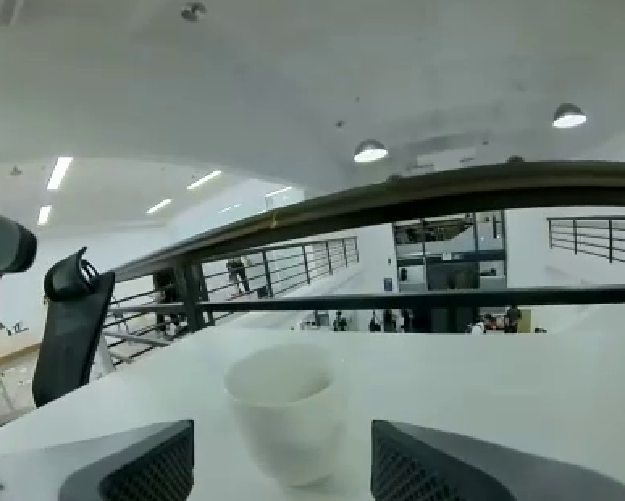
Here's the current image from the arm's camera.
**Along the viewing direction, how far away is the surface at x=163, y=256, in centimetres? Reply in plain English.**
From where the picture was taken, the surface at x=163, y=256 is about 80.9 centimetres away.

**Along the viewing direction, how far away is the surface at x=314, y=340, in centimetres? Reply in plain English.**
From where the picture was taken, the surface at x=314, y=340 is about 41.7 centimetres away.

**Along the viewing direction, how far away is the surface at x=432, y=189, in centimetres? Reply in plain English.**
From where the picture was taken, the surface at x=432, y=189 is about 44.0 centimetres away.

**Along the viewing direction, how far away is the surface at x=104, y=293, in centimetres? Reply in plain English.**
From where the picture was taken, the surface at x=104, y=293 is about 62.4 centimetres away.

**Along the viewing direction, how far away is the surface at x=131, y=395, in centimetres? Reply in plain English.**
From where the picture was taken, the surface at x=131, y=395 is about 26.7 centimetres away.

**Along the viewing direction, how far away is the surface at x=356, y=214, in centimetres? Reply in plain English.**
From where the picture was taken, the surface at x=356, y=214 is about 50.9 centimetres away.

**Report the depth value at the surface at x=360, y=307. (Unit: centimetres) Reply in plain English.**
The surface at x=360, y=307 sits 53.8 centimetres from the camera.

